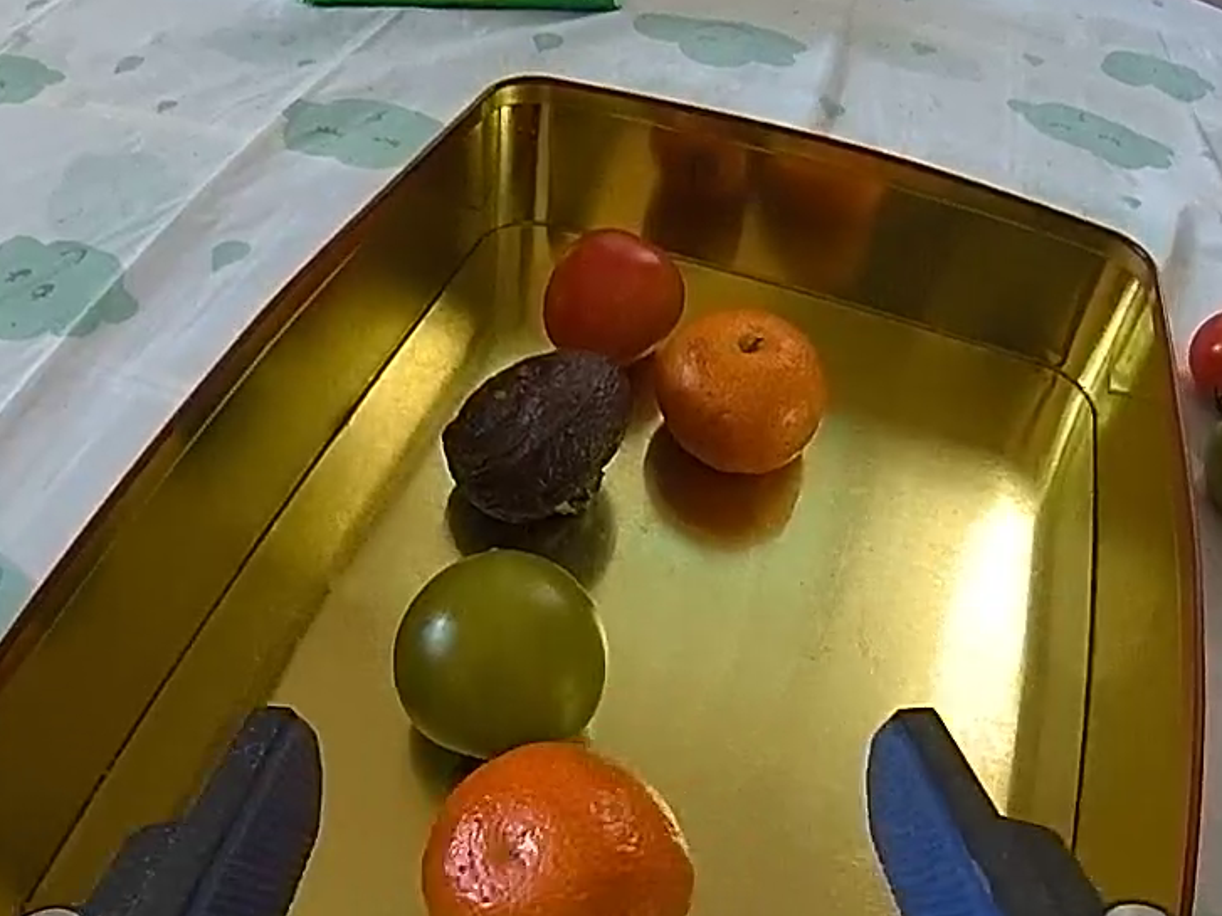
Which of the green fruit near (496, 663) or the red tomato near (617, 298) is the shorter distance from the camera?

the green fruit

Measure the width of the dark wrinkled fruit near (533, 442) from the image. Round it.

~4 centimetres

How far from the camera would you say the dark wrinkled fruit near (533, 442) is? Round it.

~20 centimetres

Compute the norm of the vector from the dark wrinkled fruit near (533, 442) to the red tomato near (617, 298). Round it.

~5 centimetres

